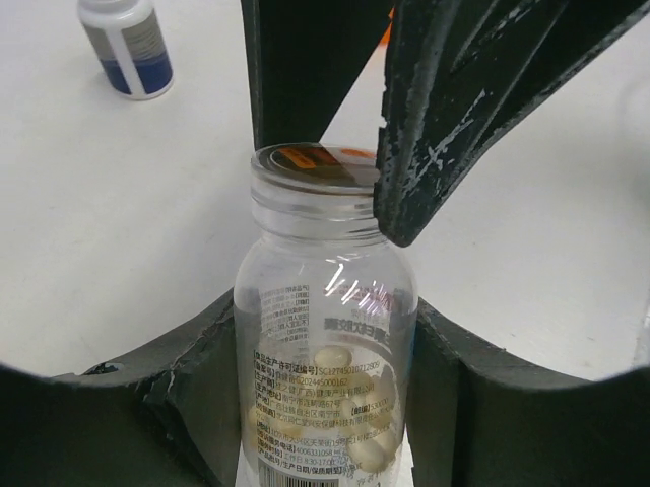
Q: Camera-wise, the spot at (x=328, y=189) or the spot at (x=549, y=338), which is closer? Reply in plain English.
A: The spot at (x=328, y=189), it seems.
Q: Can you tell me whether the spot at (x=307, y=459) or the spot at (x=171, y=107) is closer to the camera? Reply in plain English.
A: The spot at (x=307, y=459) is closer.
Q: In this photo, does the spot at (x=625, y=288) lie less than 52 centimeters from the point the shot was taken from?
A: Yes.
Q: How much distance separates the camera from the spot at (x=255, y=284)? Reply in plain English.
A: About 10.0 centimeters from the camera.
